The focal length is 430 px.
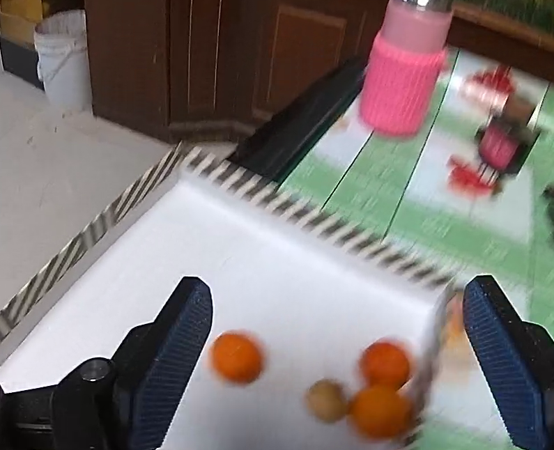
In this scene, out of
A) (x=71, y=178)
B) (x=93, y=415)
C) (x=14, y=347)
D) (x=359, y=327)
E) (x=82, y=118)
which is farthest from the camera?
(x=82, y=118)

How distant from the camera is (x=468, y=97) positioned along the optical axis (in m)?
0.523

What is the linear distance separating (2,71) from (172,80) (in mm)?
1271

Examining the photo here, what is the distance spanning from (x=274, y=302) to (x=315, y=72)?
1195 millimetres

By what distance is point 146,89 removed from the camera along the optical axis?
4.803 ft

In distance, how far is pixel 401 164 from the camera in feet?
1.382

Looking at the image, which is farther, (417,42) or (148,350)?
(417,42)

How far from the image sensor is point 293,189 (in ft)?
1.224

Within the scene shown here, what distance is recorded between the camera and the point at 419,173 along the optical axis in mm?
413

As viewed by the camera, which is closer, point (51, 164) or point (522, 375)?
point (522, 375)

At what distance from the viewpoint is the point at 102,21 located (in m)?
1.348

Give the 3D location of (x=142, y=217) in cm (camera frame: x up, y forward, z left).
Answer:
(0.4, 30.5, 9.9)

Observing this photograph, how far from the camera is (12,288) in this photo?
1086 mm

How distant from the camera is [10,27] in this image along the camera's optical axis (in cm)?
165.4

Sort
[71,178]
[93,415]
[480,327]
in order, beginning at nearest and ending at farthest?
1. [93,415]
2. [480,327]
3. [71,178]

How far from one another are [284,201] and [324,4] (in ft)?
3.575

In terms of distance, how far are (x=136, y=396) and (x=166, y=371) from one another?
0.015 meters

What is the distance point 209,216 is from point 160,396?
239 mm

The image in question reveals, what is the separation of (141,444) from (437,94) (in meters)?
0.562

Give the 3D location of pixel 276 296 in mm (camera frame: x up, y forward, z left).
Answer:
(-48, 284, 1)

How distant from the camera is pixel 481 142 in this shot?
43.8cm

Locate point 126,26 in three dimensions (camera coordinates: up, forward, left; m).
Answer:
(0.664, 1.321, 0.546)

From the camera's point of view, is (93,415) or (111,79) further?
(111,79)
